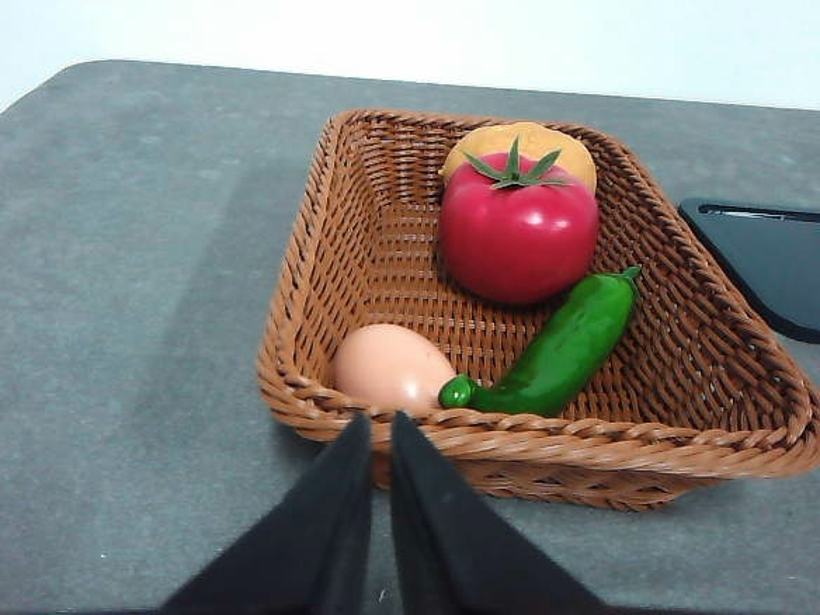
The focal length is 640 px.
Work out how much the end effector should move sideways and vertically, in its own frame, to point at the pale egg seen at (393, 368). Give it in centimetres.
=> Right: 0.4 centimetres, down: 4.5 centimetres.
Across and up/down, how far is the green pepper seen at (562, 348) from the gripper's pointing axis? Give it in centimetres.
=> Right: 7.7 centimetres, down: 5.4 centimetres.
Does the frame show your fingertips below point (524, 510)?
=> No.
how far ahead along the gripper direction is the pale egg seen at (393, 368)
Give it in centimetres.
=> 10.9 centimetres.
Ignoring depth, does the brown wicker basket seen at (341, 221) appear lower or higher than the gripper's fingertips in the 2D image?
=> Higher.
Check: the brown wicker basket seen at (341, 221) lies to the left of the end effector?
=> Yes.
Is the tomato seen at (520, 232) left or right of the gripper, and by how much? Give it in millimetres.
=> Right: 65 millimetres.
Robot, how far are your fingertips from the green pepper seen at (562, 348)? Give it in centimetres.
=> 17.1 centimetres.
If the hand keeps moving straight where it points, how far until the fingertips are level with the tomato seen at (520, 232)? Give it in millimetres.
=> 187 millimetres.
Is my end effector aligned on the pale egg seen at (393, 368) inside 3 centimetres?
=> No.
